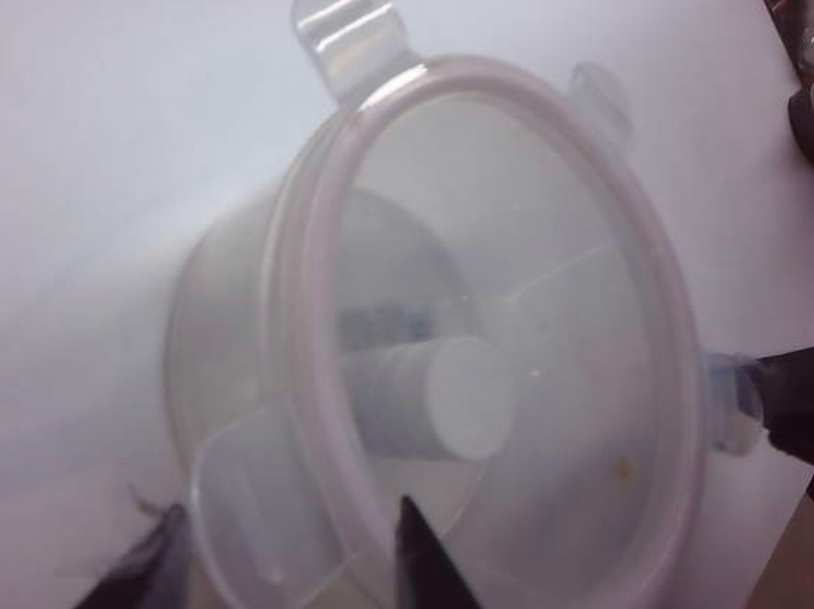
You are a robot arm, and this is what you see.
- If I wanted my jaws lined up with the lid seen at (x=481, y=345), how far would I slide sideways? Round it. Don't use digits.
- four centimetres right
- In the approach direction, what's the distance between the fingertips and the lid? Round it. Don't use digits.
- eight centimetres
